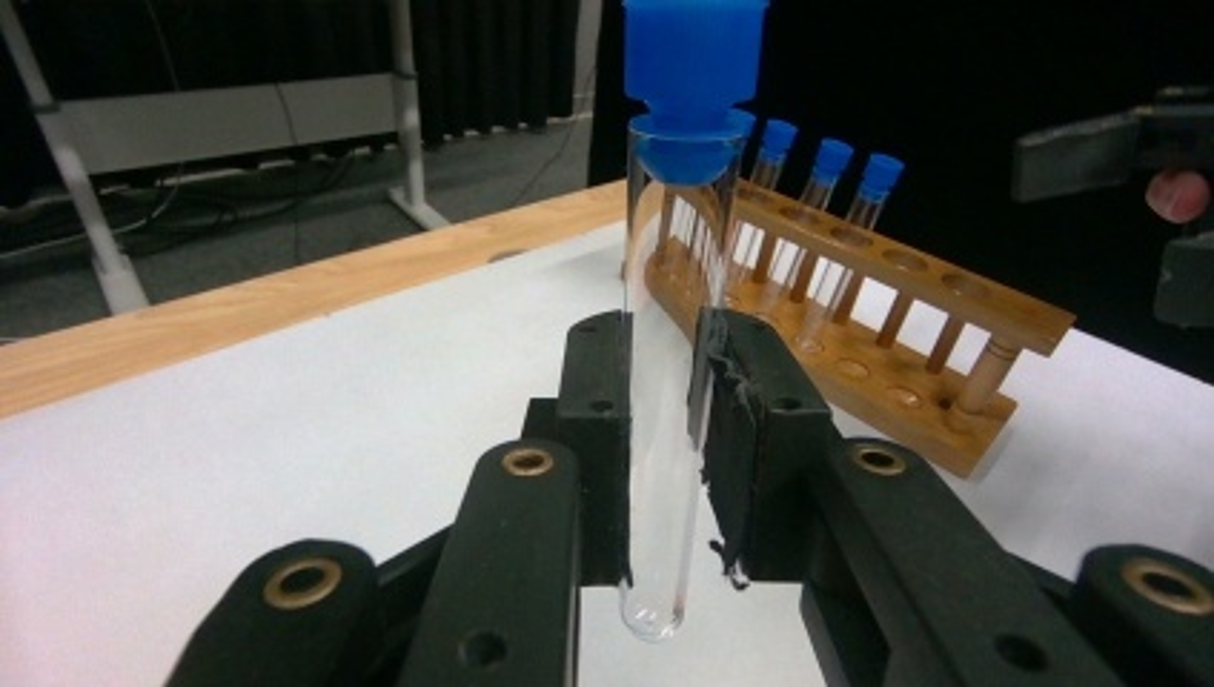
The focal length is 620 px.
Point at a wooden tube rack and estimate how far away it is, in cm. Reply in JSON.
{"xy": [937, 407], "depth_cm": 32.9}
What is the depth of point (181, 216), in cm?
170.0
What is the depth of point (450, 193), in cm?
200.3
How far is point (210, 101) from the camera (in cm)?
141.8
